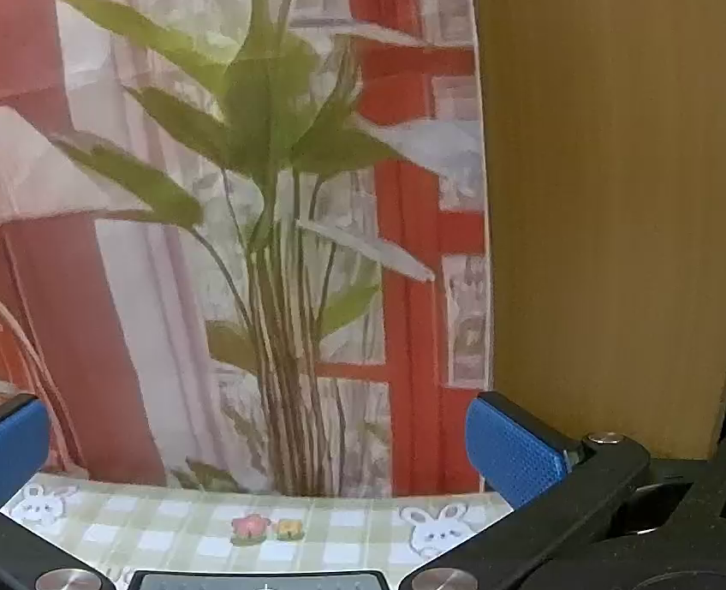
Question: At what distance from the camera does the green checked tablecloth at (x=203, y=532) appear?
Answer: That's 670 mm.

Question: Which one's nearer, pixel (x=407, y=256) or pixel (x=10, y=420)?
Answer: Going with pixel (x=10, y=420).

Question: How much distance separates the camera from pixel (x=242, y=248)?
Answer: The camera is 642 mm from pixel (x=242, y=248).

